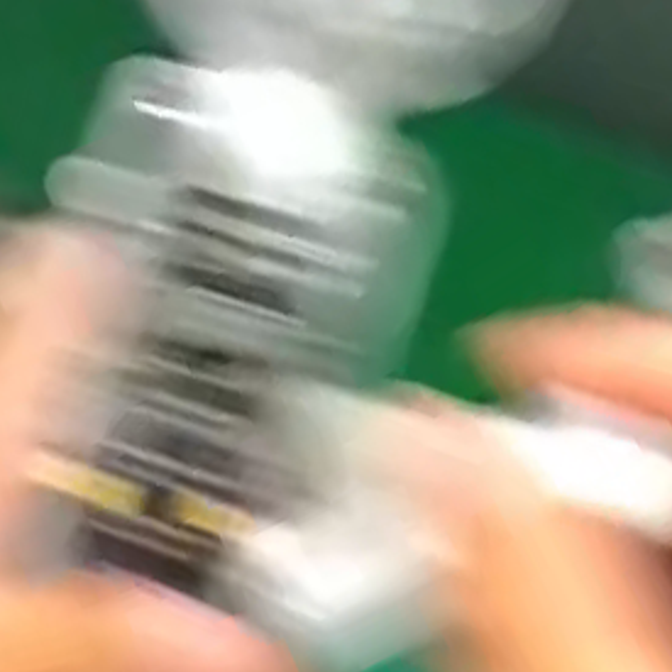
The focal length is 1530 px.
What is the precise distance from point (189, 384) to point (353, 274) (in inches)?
1.33

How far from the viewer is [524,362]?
0.666 feet

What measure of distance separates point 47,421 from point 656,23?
41.1 centimetres

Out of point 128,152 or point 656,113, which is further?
point 656,113

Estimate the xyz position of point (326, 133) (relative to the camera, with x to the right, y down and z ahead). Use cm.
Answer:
(-0.2, -3.5, 26.1)

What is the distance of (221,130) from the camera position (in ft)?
0.854

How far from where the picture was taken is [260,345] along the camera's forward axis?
0.261 metres

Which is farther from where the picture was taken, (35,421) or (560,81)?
(560,81)

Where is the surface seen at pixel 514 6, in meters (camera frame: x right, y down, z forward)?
(0.030, -0.055, 0.253)

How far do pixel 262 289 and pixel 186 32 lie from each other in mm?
47

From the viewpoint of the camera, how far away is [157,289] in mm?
257

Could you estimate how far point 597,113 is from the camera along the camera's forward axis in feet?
2.062

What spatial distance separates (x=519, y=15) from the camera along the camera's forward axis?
10.00 inches

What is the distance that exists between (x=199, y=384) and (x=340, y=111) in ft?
0.173

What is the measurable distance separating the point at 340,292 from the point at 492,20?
0.052m

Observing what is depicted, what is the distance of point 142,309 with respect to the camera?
257 mm

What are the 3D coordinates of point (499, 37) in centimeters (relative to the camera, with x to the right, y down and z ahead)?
(2.8, -5.0, 25.6)

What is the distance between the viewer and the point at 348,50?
10.11 inches

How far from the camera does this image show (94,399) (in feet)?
0.852

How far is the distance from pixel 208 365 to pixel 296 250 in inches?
0.98

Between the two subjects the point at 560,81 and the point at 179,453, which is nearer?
the point at 179,453
